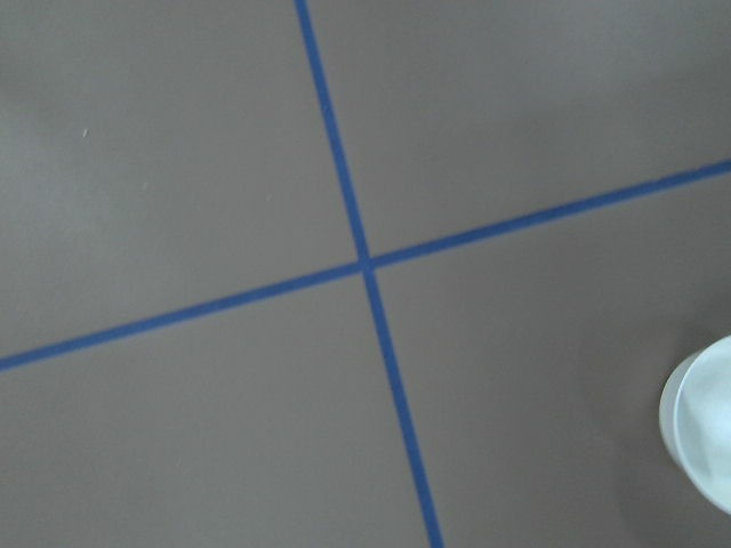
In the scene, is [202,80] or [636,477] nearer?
[636,477]

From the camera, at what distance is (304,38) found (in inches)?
16.57

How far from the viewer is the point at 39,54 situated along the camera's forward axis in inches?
17.01

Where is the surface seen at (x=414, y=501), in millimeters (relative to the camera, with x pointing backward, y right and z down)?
(-396, 36, 169)

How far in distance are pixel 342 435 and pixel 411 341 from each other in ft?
0.290

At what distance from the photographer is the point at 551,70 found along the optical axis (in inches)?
16.13

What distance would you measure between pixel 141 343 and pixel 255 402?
3.98 inches

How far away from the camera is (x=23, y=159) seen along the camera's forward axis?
0.427m

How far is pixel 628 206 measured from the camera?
1.317ft

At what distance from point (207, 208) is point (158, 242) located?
0.047 metres

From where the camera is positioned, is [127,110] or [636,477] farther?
[127,110]

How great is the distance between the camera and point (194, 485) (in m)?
0.405

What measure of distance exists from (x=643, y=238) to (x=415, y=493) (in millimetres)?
258

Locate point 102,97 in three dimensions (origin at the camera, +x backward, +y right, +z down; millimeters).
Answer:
(-426, -212, -144)

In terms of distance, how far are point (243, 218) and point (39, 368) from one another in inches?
7.86

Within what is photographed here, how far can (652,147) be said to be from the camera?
0.403m

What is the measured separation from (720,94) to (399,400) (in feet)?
1.109

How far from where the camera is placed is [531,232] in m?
0.404

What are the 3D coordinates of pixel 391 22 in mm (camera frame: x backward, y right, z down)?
(-418, 20, -200)

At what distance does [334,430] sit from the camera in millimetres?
402
